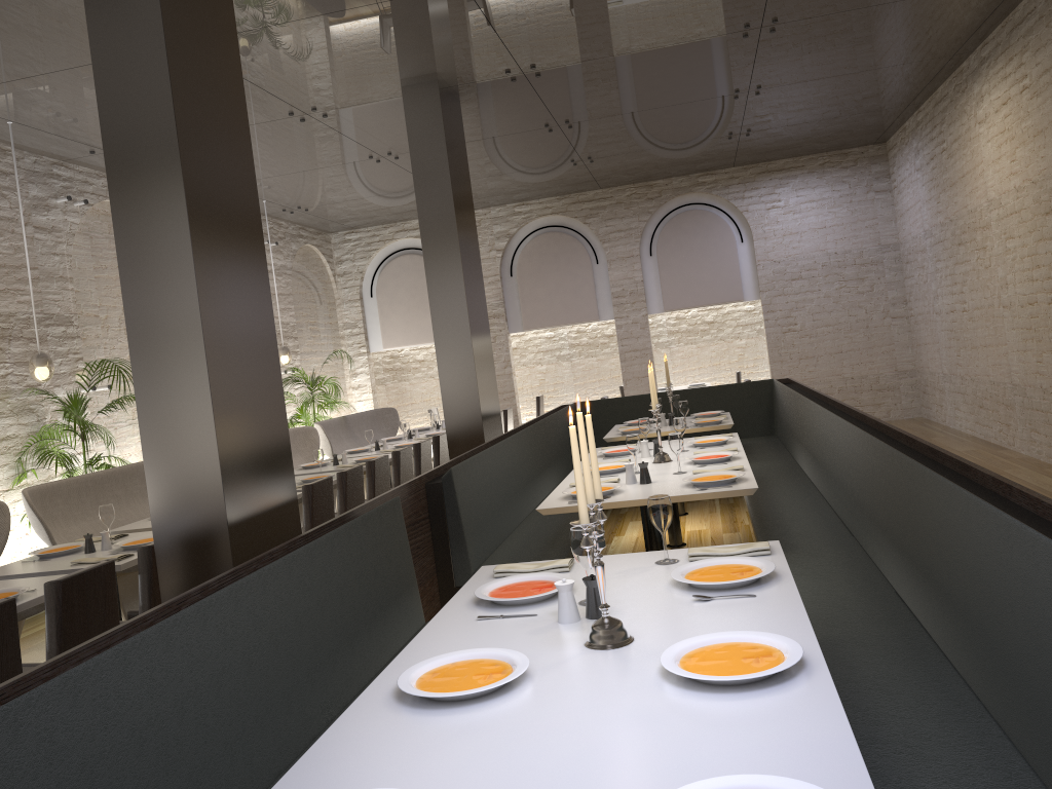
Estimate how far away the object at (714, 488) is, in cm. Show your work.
Opposite edges: (696, 489), (732, 485)
Real span ≈ 17.8 cm
Apparent span = √((732 − 696)² + (489 − 485)²) = 36 px
Focal length ≈ 910 px
Distance = focal length × real span / apparent span = 910 × 17.8 / 36 = 449.9 cm
